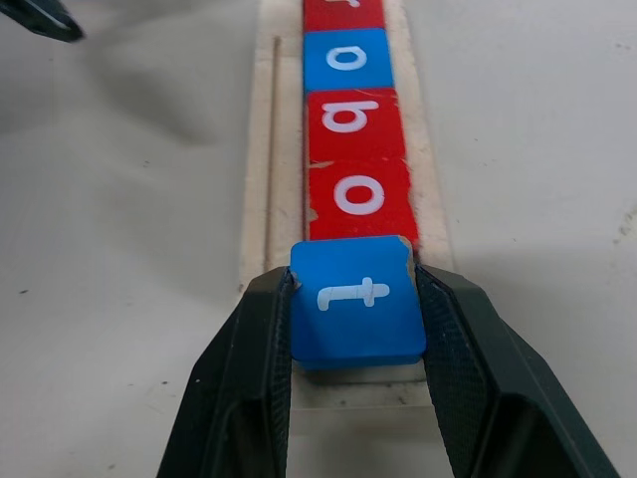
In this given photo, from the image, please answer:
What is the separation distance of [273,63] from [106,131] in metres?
0.067

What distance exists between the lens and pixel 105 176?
5.31 inches

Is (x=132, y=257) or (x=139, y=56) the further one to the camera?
(x=139, y=56)

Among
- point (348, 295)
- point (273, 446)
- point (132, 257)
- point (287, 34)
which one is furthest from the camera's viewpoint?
point (287, 34)

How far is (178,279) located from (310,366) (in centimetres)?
5.2

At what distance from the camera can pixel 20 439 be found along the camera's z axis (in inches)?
3.95

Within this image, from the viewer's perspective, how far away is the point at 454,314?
2.82 inches

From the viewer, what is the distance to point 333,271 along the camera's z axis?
9.4cm

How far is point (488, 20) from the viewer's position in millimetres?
159

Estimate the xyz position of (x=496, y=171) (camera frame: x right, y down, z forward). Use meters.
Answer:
(0.059, -0.022, 0.127)

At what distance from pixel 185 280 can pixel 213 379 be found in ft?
0.198

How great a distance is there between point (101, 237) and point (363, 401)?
94mm

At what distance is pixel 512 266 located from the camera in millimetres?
113

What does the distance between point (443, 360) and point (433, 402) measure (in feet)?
0.044

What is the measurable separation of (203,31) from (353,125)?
8.7 cm

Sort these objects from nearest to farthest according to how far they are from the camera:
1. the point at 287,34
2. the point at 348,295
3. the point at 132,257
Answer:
the point at 348,295
the point at 132,257
the point at 287,34

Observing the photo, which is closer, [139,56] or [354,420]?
[354,420]

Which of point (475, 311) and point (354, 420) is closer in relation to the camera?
point (475, 311)

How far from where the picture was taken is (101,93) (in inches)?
5.99

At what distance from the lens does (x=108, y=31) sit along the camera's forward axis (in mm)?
167

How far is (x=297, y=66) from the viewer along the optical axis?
0.147 metres

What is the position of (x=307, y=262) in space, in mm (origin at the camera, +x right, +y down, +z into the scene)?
(-2, 6, 96)

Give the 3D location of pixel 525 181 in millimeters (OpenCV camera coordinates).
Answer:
(68, -18, 125)
